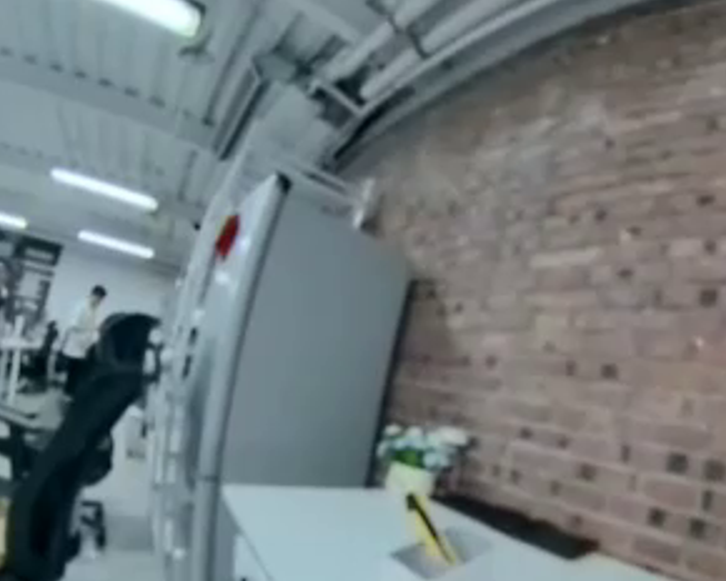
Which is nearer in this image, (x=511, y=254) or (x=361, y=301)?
(x=511, y=254)

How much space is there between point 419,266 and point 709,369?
3.497 ft

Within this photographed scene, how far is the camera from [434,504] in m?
0.785

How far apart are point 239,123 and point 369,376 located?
229.2cm

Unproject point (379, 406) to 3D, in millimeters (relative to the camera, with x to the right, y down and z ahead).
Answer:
(46, 416, 1352)

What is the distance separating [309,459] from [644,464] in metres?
0.921

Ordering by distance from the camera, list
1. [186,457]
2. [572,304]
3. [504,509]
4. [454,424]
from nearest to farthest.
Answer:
[504,509] < [572,304] < [454,424] < [186,457]

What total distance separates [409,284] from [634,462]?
104.0cm

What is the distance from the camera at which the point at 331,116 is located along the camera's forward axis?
8.105 feet

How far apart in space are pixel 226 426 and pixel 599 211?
1.111 meters

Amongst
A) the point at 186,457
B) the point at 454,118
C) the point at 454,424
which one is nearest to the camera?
the point at 454,424

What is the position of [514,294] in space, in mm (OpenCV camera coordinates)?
(404, -4, 992)

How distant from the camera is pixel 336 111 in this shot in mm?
2413

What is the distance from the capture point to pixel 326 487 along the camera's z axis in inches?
43.11

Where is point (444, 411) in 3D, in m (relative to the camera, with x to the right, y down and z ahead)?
(0.228, 0.352, 1.058)

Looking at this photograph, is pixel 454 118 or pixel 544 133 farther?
pixel 454 118

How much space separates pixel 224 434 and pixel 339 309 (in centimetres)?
48.4

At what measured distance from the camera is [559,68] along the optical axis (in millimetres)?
1229

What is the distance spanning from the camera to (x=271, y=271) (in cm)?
111.5

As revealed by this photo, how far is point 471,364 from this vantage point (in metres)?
1.031

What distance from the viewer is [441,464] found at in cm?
83.5

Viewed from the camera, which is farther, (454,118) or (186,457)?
(454,118)

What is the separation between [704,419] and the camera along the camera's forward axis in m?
0.460
